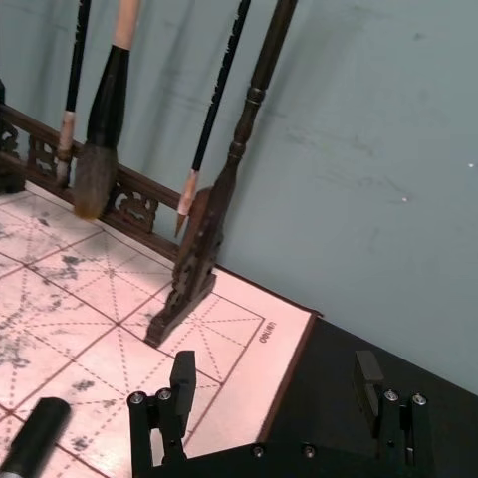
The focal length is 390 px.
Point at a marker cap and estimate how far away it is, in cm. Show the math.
Location: (36, 440)
Endpoints: (18, 433), (53, 452)
Size in pixels = sqrt((53 - 18)^2 + (452 - 433)^2) = 40 px
Real size: about 2.1 cm
Distance from the camera = focal length * real size / size in pixels = 390 * 2.1 / 40 = 20.5 cm
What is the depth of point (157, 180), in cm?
44.8
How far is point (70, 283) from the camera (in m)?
0.342
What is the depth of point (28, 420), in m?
0.221
